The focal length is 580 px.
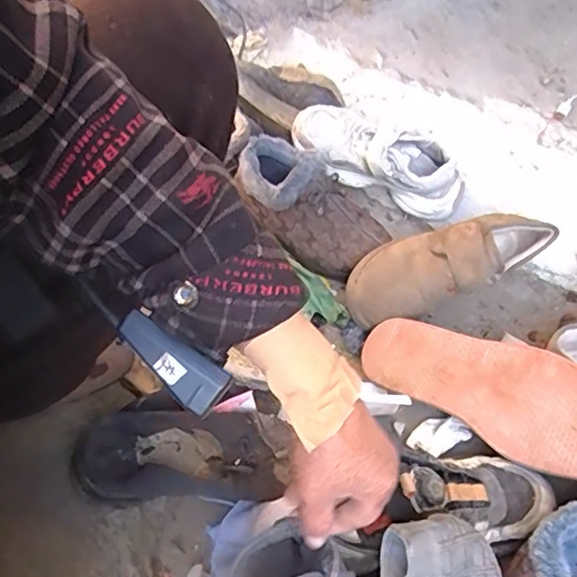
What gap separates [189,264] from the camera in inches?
11.37

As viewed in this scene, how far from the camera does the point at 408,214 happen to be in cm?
80.0

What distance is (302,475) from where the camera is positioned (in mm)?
330

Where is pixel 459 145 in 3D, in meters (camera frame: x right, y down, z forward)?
(0.251, -0.207, 0.850)

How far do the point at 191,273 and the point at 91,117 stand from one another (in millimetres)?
85

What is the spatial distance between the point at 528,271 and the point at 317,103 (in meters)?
0.361

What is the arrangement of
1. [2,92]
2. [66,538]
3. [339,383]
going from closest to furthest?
[2,92], [339,383], [66,538]

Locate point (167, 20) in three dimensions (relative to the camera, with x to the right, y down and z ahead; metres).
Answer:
(-0.070, -0.155, 0.351)

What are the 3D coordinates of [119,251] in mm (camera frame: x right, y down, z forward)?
(-91, -20, 315)

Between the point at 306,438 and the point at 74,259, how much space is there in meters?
0.160

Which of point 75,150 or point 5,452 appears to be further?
point 5,452

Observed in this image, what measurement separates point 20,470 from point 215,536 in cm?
19.4

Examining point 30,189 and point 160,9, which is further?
point 160,9

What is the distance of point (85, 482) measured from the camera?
1.649 feet

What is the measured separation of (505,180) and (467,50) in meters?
0.291

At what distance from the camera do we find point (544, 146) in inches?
32.34

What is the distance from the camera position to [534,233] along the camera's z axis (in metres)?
0.691

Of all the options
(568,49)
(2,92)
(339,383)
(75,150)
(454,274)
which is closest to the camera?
(2,92)

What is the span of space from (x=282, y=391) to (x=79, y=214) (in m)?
0.140

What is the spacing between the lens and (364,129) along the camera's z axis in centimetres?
74.6

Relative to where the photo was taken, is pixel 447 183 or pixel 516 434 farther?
pixel 447 183

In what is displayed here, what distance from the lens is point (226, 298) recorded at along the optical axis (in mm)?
294

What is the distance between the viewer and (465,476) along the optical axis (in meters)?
0.512
